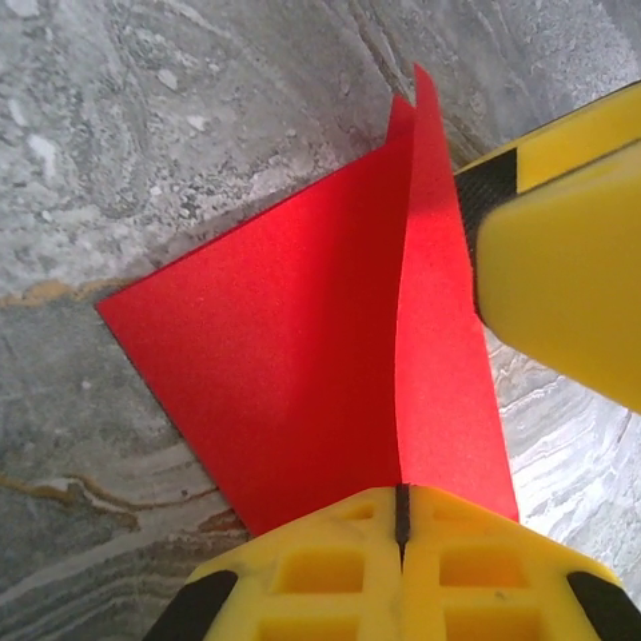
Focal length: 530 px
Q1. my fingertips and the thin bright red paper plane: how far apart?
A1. 1.4 inches.

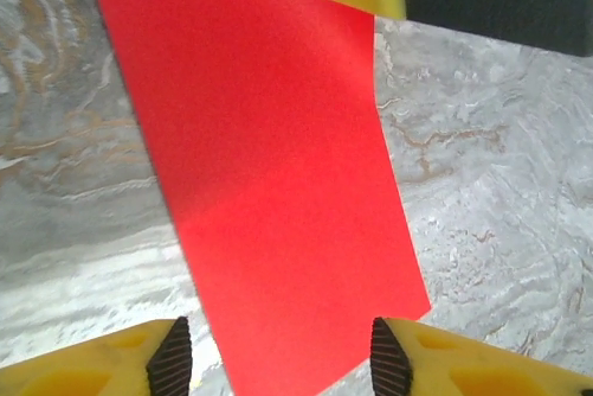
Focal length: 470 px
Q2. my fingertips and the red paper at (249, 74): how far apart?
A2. 3.9 inches.

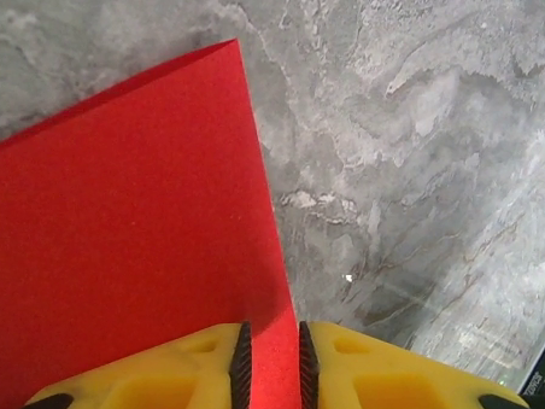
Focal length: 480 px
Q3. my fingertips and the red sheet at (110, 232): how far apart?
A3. 1.8 inches.

